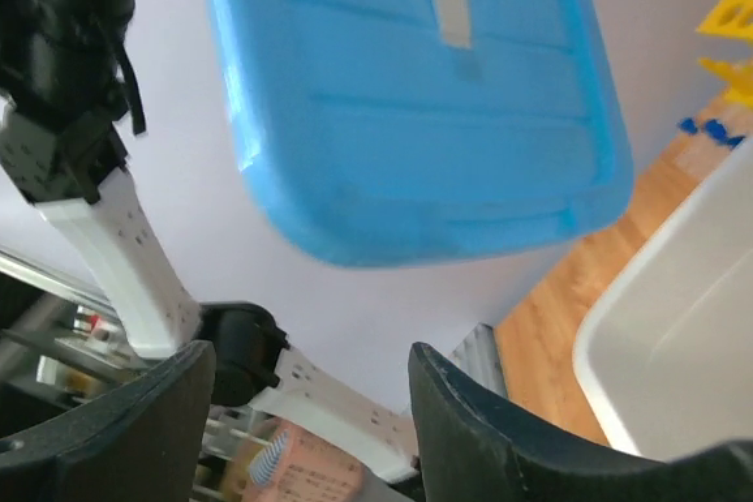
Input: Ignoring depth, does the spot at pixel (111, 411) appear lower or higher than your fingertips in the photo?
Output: lower
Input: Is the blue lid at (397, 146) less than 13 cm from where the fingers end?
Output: yes
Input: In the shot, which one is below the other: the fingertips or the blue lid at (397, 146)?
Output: the fingertips
